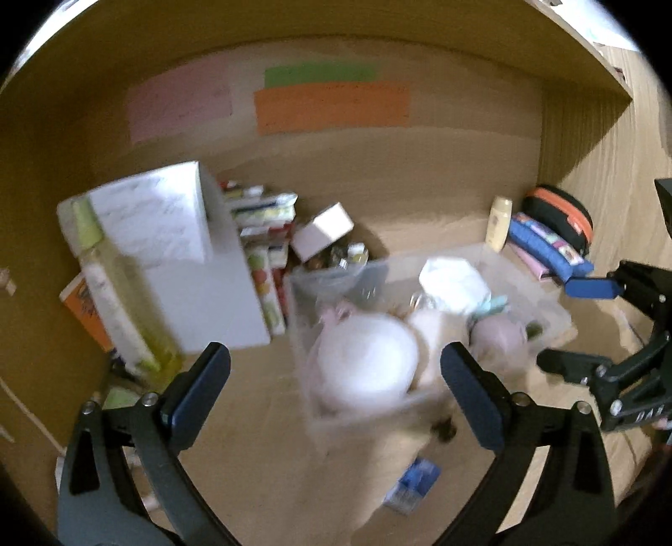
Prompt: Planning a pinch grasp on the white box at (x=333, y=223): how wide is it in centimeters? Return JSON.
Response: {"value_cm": 3.6}

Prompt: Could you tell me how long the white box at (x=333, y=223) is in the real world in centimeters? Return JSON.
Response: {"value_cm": 7.3}

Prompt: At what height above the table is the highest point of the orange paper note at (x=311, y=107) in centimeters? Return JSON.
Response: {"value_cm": 26.6}

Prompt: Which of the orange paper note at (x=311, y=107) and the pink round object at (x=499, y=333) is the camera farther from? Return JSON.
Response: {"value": "orange paper note"}

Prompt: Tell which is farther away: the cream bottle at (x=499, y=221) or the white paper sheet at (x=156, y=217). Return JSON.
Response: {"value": "cream bottle"}

